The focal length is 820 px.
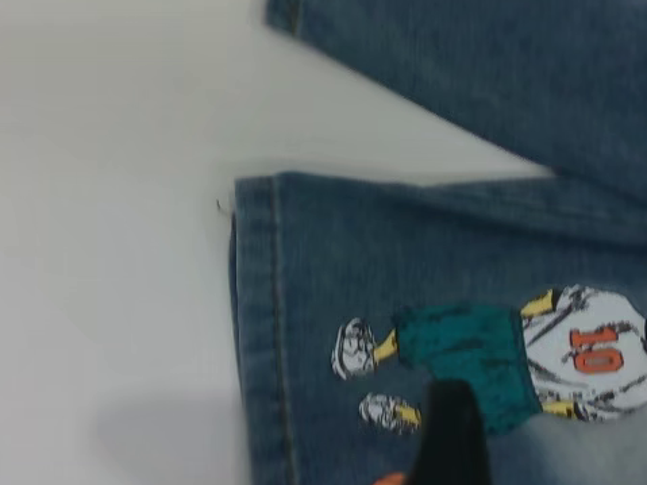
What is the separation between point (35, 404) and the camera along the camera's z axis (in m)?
0.319

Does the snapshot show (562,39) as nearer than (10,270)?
No

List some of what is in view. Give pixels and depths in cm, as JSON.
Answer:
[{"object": "printed leg", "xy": [318, 323], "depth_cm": 34.3}]

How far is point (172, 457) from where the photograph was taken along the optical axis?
0.319 meters

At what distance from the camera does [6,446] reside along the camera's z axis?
0.313 m

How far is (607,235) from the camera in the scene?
0.374 m

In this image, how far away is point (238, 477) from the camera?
1.051 ft

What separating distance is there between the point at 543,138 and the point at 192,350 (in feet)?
0.620

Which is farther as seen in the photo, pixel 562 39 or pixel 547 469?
pixel 562 39

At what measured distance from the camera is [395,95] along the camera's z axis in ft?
1.258

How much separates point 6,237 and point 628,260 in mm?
268

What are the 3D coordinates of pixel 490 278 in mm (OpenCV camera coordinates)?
(74, 16, 361)

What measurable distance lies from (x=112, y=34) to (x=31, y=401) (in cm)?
16.2

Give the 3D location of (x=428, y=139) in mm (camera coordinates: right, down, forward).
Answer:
(48, -47, 379)

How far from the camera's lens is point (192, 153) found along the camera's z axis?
0.360 metres

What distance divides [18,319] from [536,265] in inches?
8.55

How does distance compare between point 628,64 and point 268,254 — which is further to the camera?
point 628,64

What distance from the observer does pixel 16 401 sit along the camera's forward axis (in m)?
0.318
